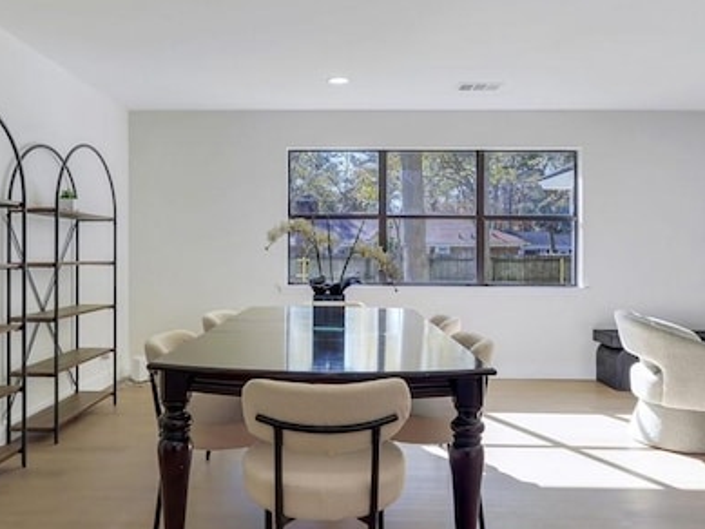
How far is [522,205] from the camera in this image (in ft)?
18.4

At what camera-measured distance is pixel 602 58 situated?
388 centimetres

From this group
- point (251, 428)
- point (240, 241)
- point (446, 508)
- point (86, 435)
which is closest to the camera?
point (251, 428)

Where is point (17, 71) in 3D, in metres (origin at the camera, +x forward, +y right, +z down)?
(3.47, -2.06, -1.19)

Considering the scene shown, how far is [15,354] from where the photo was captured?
11.6ft

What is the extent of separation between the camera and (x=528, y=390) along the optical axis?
5.07m

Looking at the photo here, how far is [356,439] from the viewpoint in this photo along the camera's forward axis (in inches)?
72.2

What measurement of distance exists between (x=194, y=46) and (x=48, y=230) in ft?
5.36

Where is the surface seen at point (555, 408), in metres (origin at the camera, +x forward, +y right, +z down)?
(4.51, 1.51, 1.07)

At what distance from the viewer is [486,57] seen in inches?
151

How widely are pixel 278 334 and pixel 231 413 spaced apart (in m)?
0.40

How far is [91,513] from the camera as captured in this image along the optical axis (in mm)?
2659

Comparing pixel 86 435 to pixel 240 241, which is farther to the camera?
pixel 240 241

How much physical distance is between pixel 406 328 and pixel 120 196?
342 cm

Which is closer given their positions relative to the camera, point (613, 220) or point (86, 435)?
point (86, 435)

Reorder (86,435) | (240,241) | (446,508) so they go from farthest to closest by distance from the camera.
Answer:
(240,241)
(86,435)
(446,508)

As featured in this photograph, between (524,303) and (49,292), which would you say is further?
(524,303)

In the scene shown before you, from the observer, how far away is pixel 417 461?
3385 millimetres

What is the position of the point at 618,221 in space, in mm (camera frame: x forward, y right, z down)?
(5474, 2433, -398)

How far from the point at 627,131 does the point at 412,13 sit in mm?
3217

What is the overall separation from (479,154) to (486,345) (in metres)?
3.37

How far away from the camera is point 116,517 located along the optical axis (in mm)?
2633

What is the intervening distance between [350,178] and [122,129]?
2134 mm
